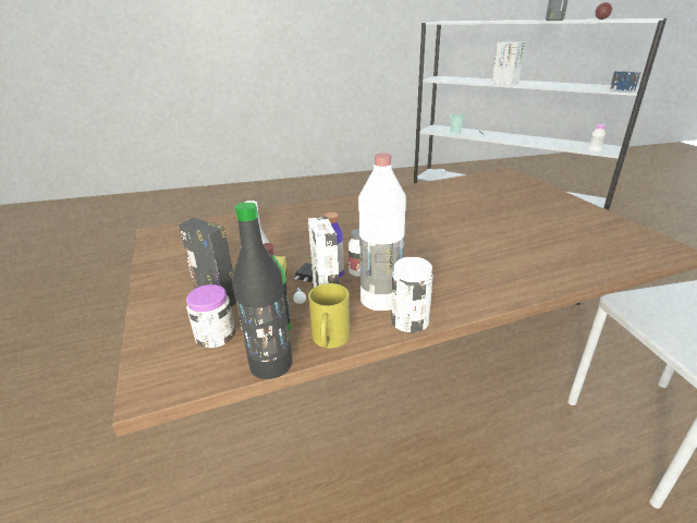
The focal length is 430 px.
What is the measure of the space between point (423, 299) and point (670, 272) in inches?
26.10

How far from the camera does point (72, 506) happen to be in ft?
4.222

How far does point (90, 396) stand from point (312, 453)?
912 mm

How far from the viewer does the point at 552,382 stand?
165.0 cm

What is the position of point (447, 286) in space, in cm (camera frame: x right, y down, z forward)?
(21.9, 5.5, 95.8)

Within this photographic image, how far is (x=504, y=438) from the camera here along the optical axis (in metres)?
1.445

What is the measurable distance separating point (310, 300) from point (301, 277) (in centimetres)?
23.1

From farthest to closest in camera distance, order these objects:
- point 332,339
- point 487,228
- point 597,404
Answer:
point 597,404
point 487,228
point 332,339

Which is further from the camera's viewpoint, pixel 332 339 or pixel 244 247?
pixel 332 339

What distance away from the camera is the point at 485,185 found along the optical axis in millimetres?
1480

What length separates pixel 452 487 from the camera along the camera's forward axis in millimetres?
1304

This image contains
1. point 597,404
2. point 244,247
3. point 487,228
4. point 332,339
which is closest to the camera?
point 244,247

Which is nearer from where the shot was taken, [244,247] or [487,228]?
[244,247]

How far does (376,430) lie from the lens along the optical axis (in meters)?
1.486

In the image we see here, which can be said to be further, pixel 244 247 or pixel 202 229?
pixel 202 229

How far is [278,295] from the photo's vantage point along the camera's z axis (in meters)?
0.666

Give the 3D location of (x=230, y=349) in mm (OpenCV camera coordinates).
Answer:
(-219, 163, 798)

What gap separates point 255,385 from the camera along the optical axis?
72.3 centimetres

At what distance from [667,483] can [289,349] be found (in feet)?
3.827

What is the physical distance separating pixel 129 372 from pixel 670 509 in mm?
1480

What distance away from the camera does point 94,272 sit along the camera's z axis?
8.051 feet

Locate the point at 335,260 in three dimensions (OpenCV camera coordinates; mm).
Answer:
(-25, -1, 846)

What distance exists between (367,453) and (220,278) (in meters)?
0.870
